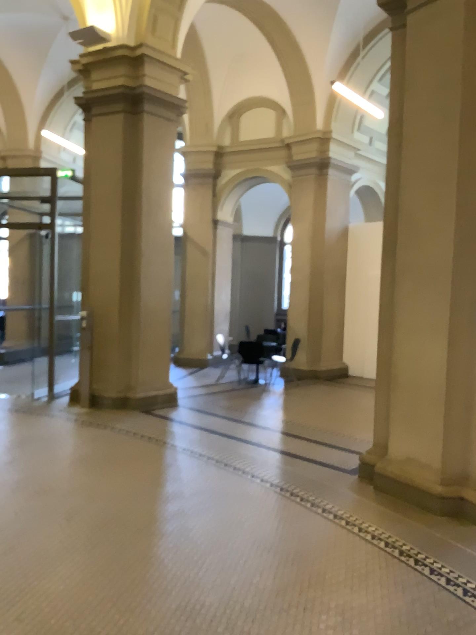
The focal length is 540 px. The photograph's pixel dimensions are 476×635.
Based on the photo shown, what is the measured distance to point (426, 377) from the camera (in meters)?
4.11

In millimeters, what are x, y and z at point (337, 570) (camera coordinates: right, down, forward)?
(585, 1517, 3129)

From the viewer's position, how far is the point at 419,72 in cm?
422

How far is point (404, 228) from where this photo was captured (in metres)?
4.34

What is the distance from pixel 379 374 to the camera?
449 cm

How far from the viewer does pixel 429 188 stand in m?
4.12

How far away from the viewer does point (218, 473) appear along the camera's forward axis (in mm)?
4688

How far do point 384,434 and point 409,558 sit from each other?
1.29m

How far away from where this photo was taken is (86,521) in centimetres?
367

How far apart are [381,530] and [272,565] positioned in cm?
93

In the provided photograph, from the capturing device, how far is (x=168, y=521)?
3703mm

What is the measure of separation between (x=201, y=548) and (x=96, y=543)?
654mm

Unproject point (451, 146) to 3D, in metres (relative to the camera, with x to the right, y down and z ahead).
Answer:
(1.58, -1.21, 3.95)

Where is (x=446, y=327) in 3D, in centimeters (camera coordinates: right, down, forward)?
(152, 12, 390)

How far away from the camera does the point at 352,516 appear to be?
3.90m

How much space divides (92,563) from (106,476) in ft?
4.71
